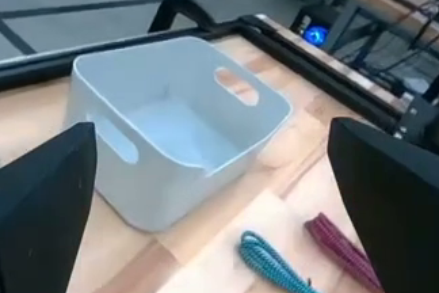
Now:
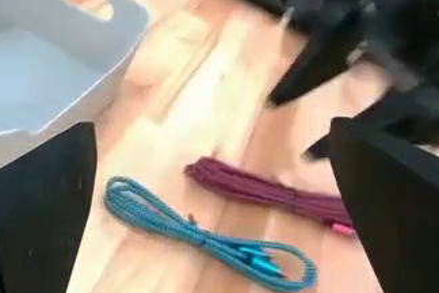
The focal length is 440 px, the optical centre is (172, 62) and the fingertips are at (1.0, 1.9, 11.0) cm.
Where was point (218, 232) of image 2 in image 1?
out of view
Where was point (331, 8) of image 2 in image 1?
[437, 136]
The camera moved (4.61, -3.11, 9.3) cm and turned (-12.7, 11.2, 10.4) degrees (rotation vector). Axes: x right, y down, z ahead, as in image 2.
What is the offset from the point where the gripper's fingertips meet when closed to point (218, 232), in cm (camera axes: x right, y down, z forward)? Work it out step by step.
In image 1: out of view, so can't triangulate
Depth ≈ 30.7 cm
Right of the camera = (x - centre x) × depth / focal length = (218 - 172) × 30.7 / 440 = 3.2 cm
Down from the camera = (y - centre y) × depth / focal length = (232 - 62) × 30.7 / 440 = 11.9 cm
Offset = (right, down, depth) - fingertips = (3.2, 11.9, 30.7) - (1.0, 1.9, 11.0) = (2.2, 10.0, 19.7) cm
Would the fingertips close on that exact spot? no
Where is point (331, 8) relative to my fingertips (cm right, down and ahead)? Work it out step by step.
In image 1: (437, 136)
Lens distortion: small
Without the rotation = (437, 136) rotated by (12.7, -11.2, -10.4) degrees = (330, -1)
Shift in y = -1 - 8 = -9 px, too small to triangulate
Depth ≈ 31.1 cm
Right of the camera = (x - centre x) × depth / focal length = (331 - 172) × 31.1 / 440 = 11.2 cm
Down from the camera = (y - centre y) × depth / focal length = (8 - 62) × 31.1 / 440 = -3.8 cm
Offset = (right, down, depth) - fingertips = (11.2, -3.8, 31.1) - (1.0, 1.9, 11.0) = (10.2, -5.7, 20.1) cm
Would the fingertips close on that exact spot? no
